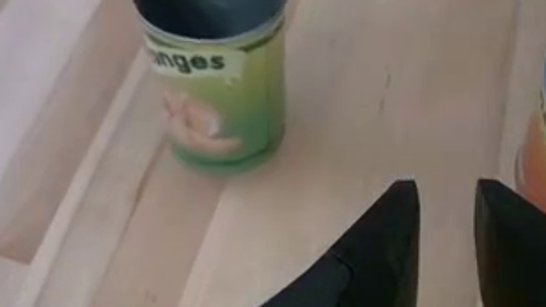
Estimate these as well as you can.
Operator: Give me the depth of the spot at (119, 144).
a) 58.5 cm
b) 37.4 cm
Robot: b) 37.4 cm
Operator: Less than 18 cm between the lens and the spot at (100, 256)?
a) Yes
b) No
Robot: b) No
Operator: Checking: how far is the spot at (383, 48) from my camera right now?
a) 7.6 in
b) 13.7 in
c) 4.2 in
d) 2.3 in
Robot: b) 13.7 in
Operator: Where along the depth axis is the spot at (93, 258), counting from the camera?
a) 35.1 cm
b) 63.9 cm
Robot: a) 35.1 cm
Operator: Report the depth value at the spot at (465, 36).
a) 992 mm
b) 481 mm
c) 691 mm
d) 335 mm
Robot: d) 335 mm
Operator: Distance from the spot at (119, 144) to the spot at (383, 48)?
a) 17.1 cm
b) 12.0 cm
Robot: a) 17.1 cm
